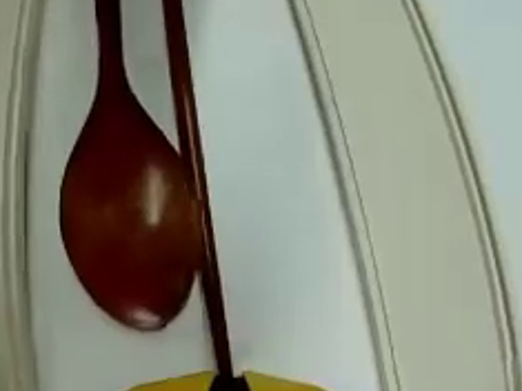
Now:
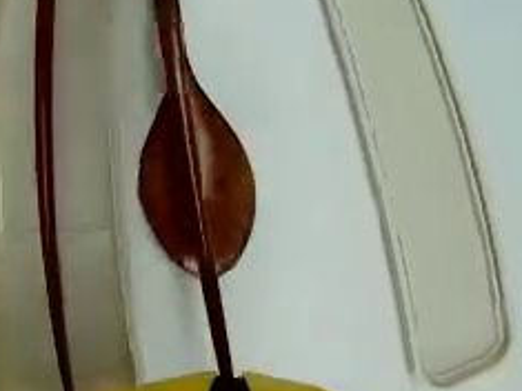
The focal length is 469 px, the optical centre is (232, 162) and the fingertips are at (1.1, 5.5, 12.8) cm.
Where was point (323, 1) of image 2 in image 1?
out of view
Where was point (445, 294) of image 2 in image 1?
[441, 351]
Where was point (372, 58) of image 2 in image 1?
[345, 52]
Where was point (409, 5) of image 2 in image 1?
out of view
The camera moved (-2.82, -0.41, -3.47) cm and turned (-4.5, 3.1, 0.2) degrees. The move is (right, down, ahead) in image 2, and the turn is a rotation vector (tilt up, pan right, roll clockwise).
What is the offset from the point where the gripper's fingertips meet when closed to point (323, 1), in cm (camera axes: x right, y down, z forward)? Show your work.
Match in image 1: out of view, so can't triangulate
Estimated depth: about 20.0 cm
Right of the camera: about 4.1 cm
Down from the camera: about -7.3 cm
From the fingertips = (right, down, depth) - fingertips = (4.1, -7.3, 20.0) - (1.1, 5.5, 12.8) = (3.0, -12.8, 7.2) cm
Between the fingers? no
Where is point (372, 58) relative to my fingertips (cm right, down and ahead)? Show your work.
Match in image 1: (345, 52)
Lens distortion: small
With the camera's turn undone = (345, 52) rotated by (4.5, -3.1, -0.2) degrees = (320, 13)
Shift in x = 320 - 372 = -52 px
Pixels from centre = 320 - 232 = 88 px
Depth = (focal length * move right - pixels from centre * move ahead) / shift = (469 * (-2.82) - 88 * (-3.47)) / (-52) = (-1322.58 - (-305.36)) / (-52) = -1017.22 / (-52) = 19.6 cm
Right of the camera: about 6.1 cm
Down from the camera: about -4.5 cm
From the fingertips = (right, down, depth) - fingertips = (6.1, -4.5, 19.6) - (1.1, 5.5, 12.8) = (5.0, -10.0, 6.8) cm
Between the fingers? no
